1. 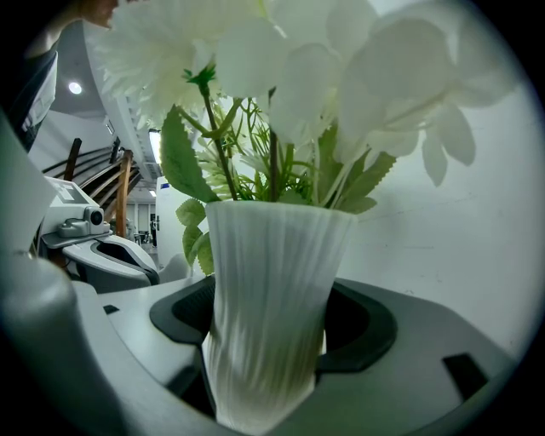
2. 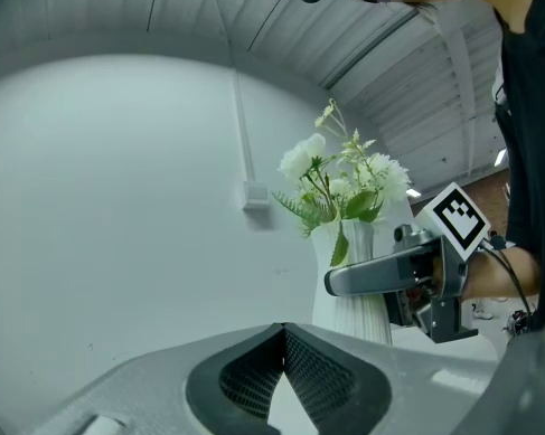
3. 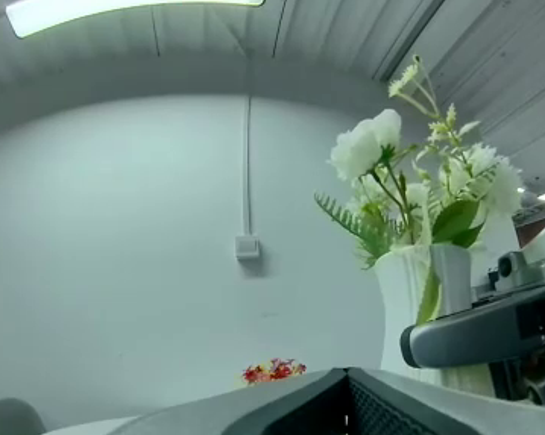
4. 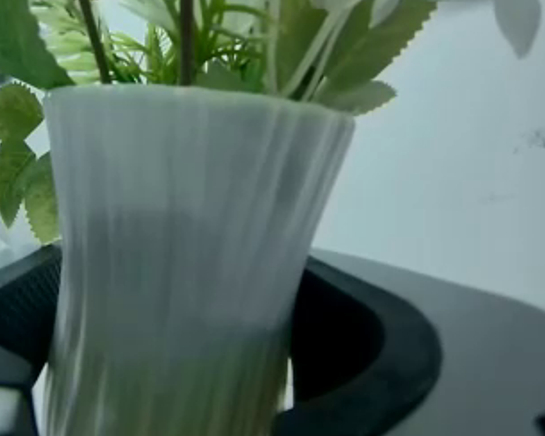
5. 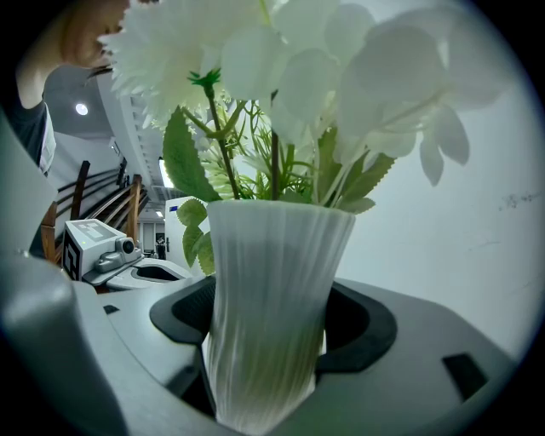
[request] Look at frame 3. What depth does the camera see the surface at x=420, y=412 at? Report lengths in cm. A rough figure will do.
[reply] 5 cm
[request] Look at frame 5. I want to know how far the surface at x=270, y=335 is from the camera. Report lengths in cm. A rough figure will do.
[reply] 7 cm
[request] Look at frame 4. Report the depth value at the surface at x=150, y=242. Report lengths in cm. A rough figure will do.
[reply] 7 cm
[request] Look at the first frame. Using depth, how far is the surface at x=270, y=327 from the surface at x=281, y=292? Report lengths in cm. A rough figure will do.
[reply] 2 cm
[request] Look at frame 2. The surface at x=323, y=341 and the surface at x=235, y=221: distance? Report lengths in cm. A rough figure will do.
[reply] 34 cm
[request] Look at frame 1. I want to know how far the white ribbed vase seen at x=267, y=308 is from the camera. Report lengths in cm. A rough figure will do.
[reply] 6 cm
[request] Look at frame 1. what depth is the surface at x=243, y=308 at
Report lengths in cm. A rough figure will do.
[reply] 6 cm
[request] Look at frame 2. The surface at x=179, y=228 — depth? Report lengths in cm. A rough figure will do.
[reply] 31 cm
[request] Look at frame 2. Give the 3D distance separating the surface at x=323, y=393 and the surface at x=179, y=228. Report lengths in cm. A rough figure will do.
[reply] 33 cm
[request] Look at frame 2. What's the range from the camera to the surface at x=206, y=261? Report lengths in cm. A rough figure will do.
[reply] 31 cm
